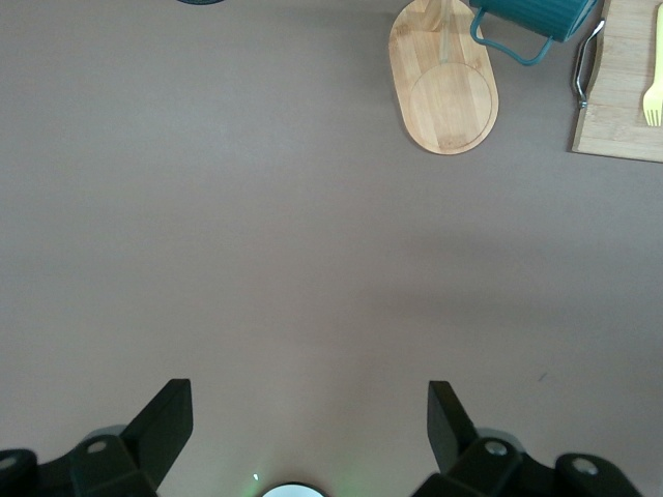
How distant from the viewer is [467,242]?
24.45 inches

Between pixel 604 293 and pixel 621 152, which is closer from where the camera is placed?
pixel 621 152

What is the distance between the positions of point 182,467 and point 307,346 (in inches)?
12.80

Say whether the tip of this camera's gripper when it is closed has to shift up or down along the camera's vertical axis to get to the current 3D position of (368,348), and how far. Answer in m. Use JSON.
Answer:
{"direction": "down", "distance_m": 0.094}

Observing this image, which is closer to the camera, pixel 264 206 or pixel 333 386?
pixel 264 206

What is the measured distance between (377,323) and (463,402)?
201mm

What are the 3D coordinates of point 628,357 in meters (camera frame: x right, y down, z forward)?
(0.477, 0.170, 0.646)

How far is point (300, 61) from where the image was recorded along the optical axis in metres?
0.58

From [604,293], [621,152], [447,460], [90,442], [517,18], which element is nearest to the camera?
[90,442]

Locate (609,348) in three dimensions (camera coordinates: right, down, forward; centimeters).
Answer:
(44.5, 15.5, 64.5)

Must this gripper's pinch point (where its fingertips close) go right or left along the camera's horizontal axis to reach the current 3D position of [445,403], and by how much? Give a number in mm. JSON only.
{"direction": "right", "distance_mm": 47}

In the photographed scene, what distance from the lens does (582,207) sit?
60.6 centimetres

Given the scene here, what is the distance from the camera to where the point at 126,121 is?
0.60m

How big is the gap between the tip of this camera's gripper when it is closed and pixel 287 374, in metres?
0.53

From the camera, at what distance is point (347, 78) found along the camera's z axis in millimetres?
583

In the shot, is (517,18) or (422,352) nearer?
(517,18)

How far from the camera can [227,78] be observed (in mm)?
588

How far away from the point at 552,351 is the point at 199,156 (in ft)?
2.10

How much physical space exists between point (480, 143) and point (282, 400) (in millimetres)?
520

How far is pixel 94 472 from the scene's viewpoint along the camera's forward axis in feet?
0.31

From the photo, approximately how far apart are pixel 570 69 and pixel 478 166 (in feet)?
0.60

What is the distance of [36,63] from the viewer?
593 millimetres

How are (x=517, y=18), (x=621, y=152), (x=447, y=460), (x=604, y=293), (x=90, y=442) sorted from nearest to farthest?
(x=90, y=442)
(x=447, y=460)
(x=517, y=18)
(x=621, y=152)
(x=604, y=293)

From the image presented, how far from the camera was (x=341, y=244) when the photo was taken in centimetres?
62.8

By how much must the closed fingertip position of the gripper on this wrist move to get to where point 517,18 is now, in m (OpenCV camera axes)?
(0.178, -0.278, 0.201)

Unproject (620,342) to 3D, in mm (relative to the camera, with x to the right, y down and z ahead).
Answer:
(460, 144, 642)

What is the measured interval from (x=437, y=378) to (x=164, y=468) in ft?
1.96
